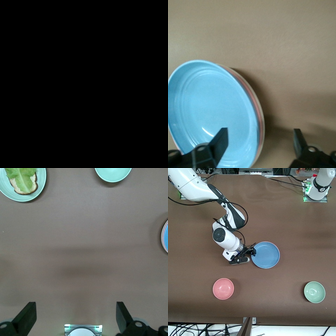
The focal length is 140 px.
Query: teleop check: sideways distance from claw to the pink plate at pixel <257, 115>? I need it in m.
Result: 0.007 m to the left
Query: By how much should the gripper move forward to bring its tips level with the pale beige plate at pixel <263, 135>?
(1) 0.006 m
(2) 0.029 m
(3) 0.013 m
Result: 2
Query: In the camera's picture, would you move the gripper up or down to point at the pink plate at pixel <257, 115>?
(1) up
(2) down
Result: 1
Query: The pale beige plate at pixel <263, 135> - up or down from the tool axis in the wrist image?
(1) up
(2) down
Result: 2
